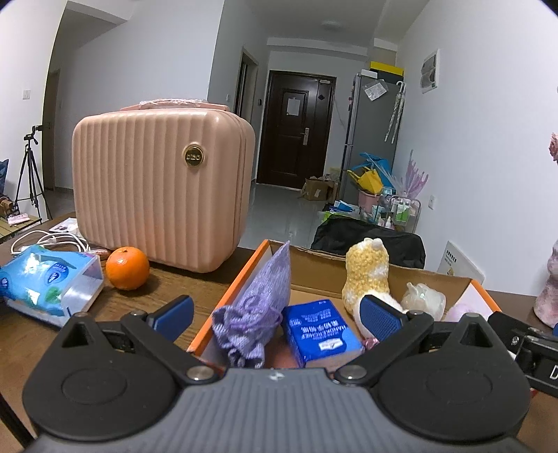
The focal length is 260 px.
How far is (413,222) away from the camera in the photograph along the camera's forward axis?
5.867ft

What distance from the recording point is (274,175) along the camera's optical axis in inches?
187.47

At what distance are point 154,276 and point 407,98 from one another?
280.5 cm

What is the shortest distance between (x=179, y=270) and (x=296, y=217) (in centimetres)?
292.0

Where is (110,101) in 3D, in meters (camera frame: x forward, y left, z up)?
(2.411, 2.053, 1.621)

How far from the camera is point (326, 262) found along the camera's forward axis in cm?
36.0

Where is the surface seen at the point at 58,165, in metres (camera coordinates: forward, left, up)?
(2.858, 3.396, 1.051)

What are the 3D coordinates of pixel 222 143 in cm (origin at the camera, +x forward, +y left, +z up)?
(30.1, 6.7, 11.0)

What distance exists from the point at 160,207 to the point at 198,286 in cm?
12.5

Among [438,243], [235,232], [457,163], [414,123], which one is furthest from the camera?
[414,123]

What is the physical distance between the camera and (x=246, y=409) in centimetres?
4.7

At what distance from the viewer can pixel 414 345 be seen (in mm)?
74

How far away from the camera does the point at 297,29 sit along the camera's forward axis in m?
3.168

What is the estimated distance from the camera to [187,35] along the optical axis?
205.5 centimetres

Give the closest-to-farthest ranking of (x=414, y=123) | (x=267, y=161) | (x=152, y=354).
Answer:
1. (x=152, y=354)
2. (x=414, y=123)
3. (x=267, y=161)

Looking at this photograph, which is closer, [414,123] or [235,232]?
[235,232]

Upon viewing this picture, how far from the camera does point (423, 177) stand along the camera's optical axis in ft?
5.798

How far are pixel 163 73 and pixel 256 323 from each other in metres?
2.984

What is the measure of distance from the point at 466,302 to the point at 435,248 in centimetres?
130.2

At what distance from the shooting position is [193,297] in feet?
1.089

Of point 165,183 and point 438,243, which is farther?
point 438,243

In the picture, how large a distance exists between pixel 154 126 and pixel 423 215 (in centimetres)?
183.2
